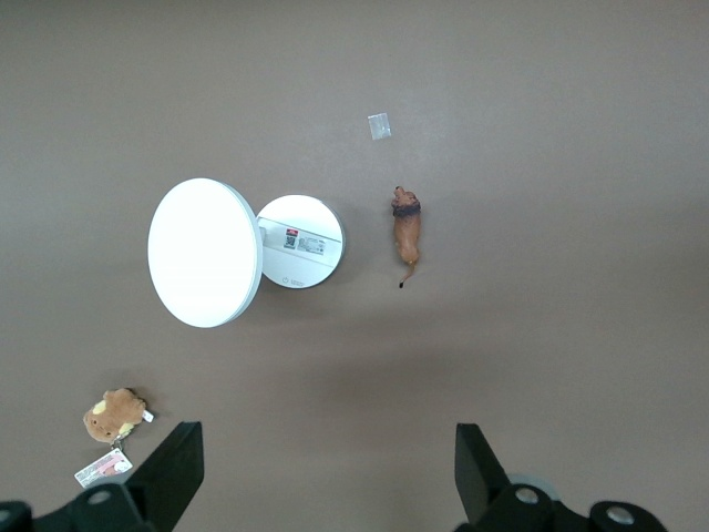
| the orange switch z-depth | No orange switch visible |
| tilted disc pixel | (205,252) |
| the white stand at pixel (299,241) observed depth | 21.4 inches |
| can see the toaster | No |
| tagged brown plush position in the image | (113,412) |
